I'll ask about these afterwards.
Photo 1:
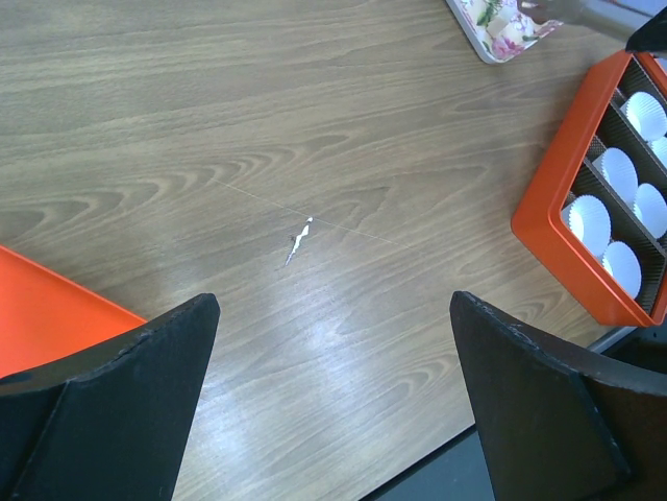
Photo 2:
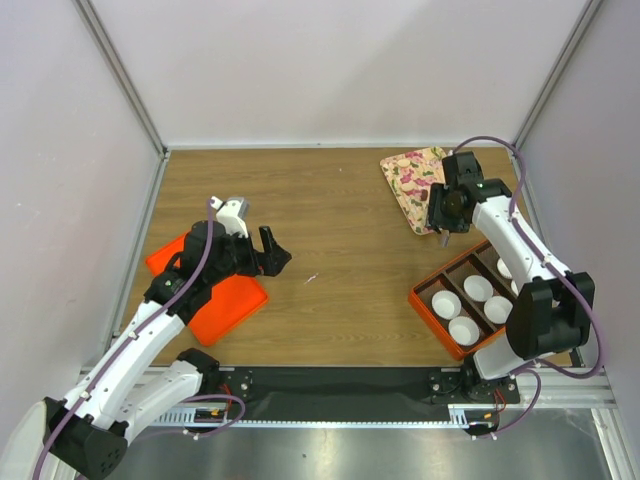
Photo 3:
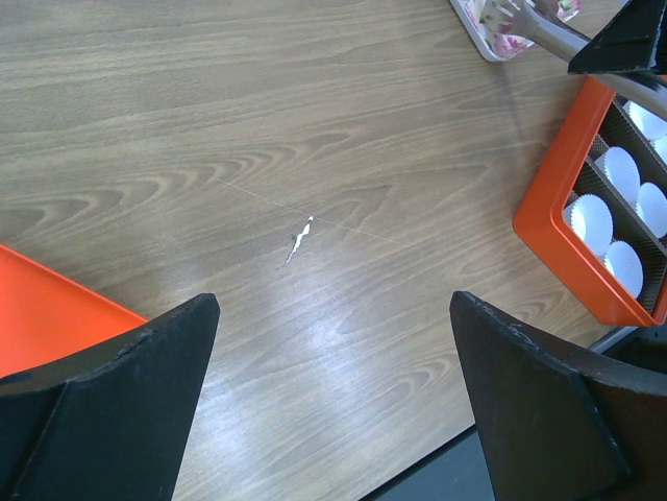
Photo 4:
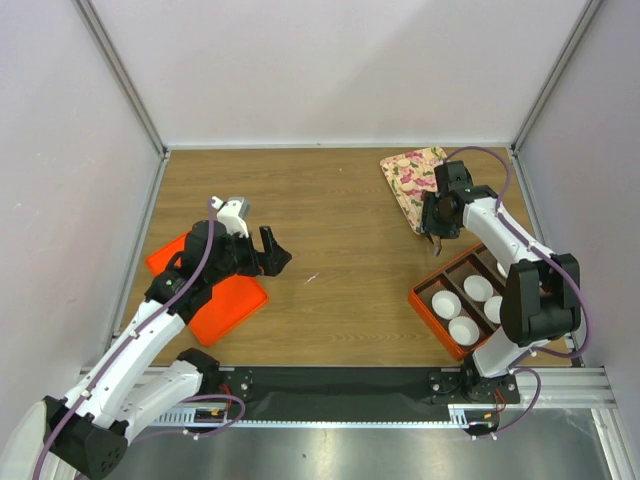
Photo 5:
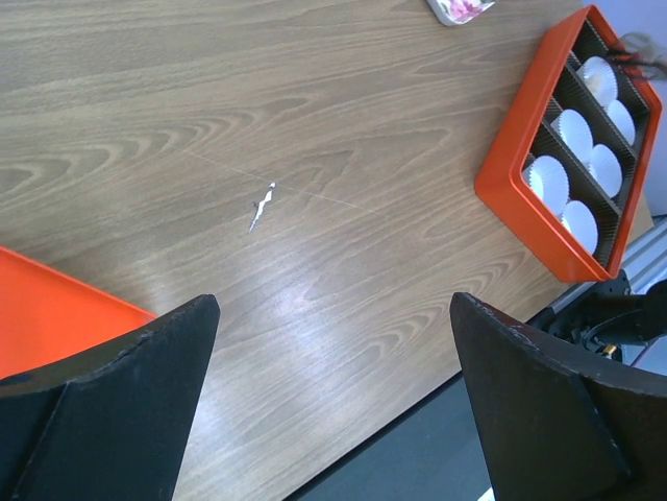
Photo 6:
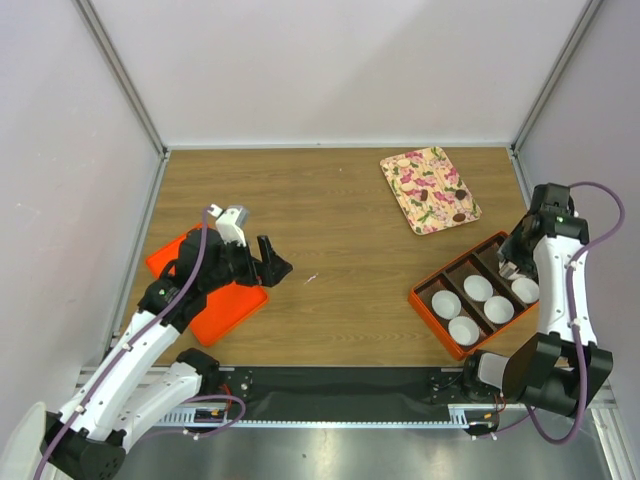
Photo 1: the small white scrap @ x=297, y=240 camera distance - 35.2 cm
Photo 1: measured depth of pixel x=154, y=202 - 30.8 cm
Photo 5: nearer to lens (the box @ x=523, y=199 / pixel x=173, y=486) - pixel x=173, y=486
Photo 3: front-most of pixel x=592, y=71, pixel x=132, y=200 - pixel x=132, y=200
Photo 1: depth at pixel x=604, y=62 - 54.4 cm
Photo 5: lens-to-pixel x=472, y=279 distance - 45.1 cm
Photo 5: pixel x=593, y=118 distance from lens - 54.1 cm
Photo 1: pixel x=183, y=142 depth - 32.3 cm
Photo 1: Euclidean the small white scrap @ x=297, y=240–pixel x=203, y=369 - 22.3 cm
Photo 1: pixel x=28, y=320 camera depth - 26.3 cm
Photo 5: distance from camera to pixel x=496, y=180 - 44.4 cm
